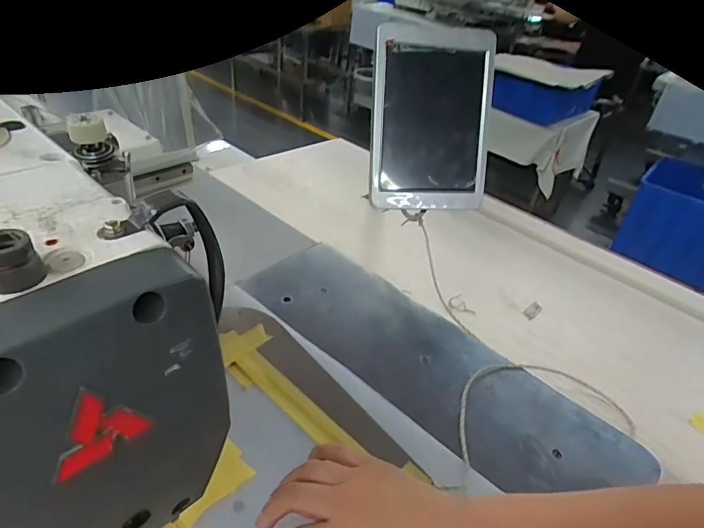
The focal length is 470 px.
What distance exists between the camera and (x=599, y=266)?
2.372 feet

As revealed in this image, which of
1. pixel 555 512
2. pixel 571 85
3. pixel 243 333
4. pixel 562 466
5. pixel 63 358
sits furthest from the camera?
pixel 571 85

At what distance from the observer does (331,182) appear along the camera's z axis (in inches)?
30.86

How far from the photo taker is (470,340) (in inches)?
20.59

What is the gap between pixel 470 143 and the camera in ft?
1.880

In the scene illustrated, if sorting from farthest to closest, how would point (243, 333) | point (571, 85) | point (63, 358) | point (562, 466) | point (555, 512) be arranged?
point (571, 85), point (243, 333), point (562, 466), point (555, 512), point (63, 358)

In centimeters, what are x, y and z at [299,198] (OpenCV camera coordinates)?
(-8.7, -10.9, 78.0)

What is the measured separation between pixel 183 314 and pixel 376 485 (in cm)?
19.3

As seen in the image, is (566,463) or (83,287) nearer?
(83,287)

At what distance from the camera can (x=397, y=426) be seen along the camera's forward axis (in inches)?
16.78

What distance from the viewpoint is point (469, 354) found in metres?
0.500

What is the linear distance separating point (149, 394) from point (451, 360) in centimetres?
36.4

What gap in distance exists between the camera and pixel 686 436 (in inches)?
18.60

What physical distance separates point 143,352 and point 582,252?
0.710 meters

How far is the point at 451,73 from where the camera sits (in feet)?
1.811

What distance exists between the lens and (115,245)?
0.618 feet

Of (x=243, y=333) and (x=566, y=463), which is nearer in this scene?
(x=566, y=463)

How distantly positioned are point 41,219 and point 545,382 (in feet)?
1.510

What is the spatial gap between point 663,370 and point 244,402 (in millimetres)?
452

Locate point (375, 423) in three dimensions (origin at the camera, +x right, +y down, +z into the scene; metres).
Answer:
(0.021, 0.145, 0.427)

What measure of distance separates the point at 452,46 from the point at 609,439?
1.450 ft

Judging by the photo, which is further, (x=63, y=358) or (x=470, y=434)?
(x=470, y=434)

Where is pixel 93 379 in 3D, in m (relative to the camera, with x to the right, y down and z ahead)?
(-0.091, 0.041, 0.167)
